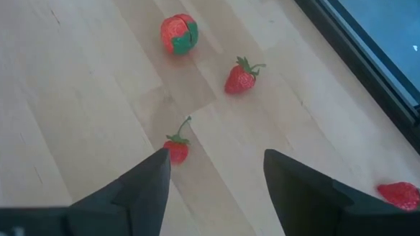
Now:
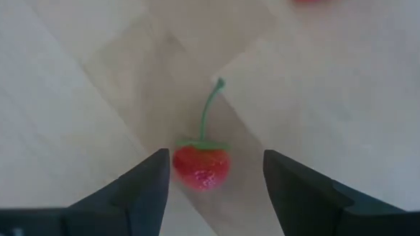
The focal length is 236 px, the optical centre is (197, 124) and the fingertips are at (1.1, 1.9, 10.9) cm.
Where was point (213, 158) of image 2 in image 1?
[180, 147]
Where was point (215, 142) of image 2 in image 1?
[182, 138]
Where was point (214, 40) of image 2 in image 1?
[190, 101]
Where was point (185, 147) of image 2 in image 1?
[168, 140]
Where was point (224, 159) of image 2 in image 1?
[185, 149]
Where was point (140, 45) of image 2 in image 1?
[157, 97]
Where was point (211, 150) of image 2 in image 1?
[180, 142]
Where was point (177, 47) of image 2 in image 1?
[173, 101]
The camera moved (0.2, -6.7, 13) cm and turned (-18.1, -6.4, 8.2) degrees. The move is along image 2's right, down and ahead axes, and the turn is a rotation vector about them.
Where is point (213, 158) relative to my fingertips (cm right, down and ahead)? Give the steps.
In image 1: (180, 147)
Lens distortion: small
With the camera's turn undone = (180, 147) rotated by (18.1, 6.4, -8.2) degrees = (205, 72)
Shift in y = 72 − 158 = -86 px
Pixels from centre = 72 − 124 = -52 px
Depth = (focal length × move down − pixels from centre × move ahead) ÷ shift = (236 × (-6.7) − (-52) × 13) ÷ (-86) = (-1581.2 − (-676)) ÷ (-86) = -905.2 ÷ (-86) = 10.5 cm
Right of the camera = (x − centre x) × depth ÷ focal length = (213 − 197) × 10.5 ÷ 236 = 0.7 cm
Down from the camera = (y − centre y) × depth ÷ focal length = (158 − 124) × 10.5 ÷ 236 = 1.5 cm
From the fingertips = (right, down, depth) − fingertips = (0.7, 1.5, 10.5) − (1.1, 1.9, 10.9) = (-0.4, -0.4, -0.4) cm
Would the fingertips close on that exact spot? yes
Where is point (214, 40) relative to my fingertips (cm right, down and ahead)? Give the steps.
In image 1: (190, 101)
Lens distortion: small
With the camera's turn undone = (190, 101) rotated by (18.1, 6.4, -8.2) degrees = (208, 20)
Shift in y = 20 − 40 = -20 px
Pixels from centre = 20 − 124 = -104 px
Depth = (focal length × move down − pixels from centre × move ahead) ÷ shift = (236 × (-6.7) − (-104) × 13) ÷ (-20) = (-1581.2 − (-1352)) ÷ (-20) = -229.2 ÷ (-20) = 11.5 cm
Right of the camera = (x − centre x) × depth ÷ focal length = (214 − 197) × 11.5 ÷ 236 = 0.8 cm
Down from the camera = (y − centre y) × depth ÷ focal length = (40 − 124) × 11.5 ÷ 236 = -4.1 cm
From the fingertips = (right, down, depth) − fingertips = (0.8, -4.1, 11.5) − (1.1, 1.9, 10.9) = (-0.3, -6.0, 0.6) cm
Would the fingertips close on that exact spot? no
